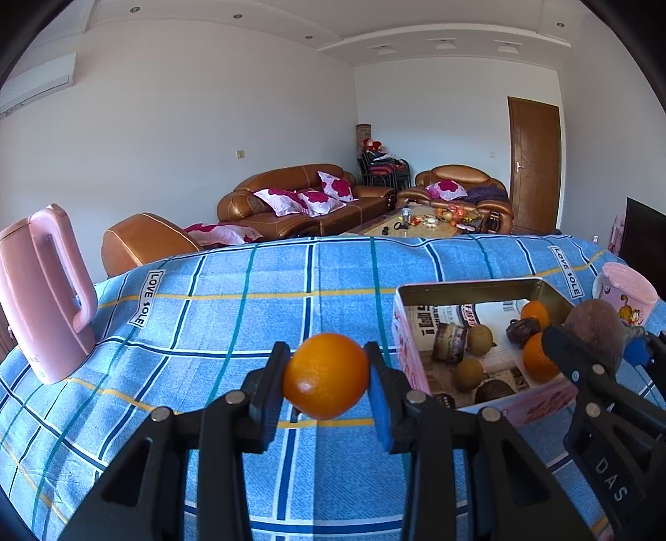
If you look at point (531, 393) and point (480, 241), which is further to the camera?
point (480, 241)

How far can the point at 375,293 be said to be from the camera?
28.3 cm

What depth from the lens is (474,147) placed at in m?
2.976

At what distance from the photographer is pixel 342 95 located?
330.3 centimetres

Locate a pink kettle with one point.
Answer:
[43,291]

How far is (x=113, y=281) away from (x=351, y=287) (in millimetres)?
407

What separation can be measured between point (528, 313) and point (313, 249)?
27.0 cm

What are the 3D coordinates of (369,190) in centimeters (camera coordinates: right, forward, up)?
(58.6, 318.4, 124.3)

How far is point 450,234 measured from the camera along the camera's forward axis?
1.468 m

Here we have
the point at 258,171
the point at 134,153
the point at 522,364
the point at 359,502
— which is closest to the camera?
the point at 359,502

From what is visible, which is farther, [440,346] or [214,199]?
[214,199]

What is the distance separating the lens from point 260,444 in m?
0.064

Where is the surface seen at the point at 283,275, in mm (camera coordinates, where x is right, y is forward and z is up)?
(-50, 303, 11)

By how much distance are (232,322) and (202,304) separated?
5.4cm

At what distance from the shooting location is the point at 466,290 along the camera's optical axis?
24.7 cm

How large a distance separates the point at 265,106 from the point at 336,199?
142.8 centimetres

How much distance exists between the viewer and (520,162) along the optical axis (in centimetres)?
265.7

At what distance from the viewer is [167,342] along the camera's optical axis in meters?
0.253
